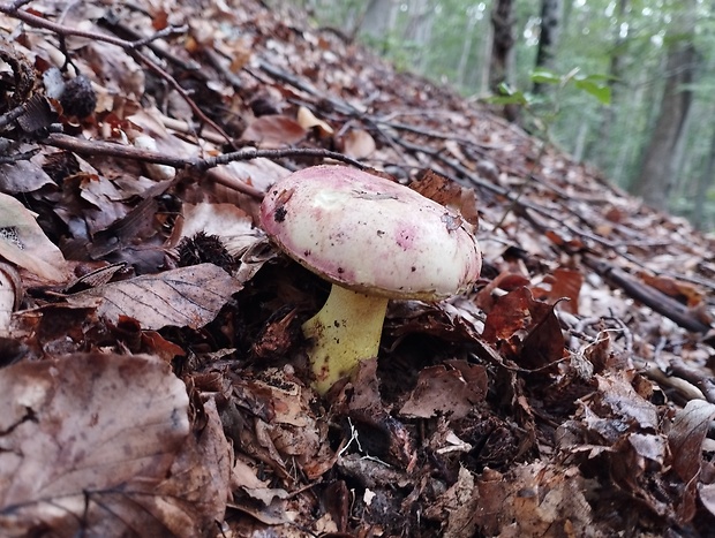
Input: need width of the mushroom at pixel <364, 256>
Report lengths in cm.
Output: 7.3 cm
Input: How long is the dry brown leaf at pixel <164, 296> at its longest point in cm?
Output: 7.1 cm
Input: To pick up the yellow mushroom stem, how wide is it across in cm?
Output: 3.3 cm
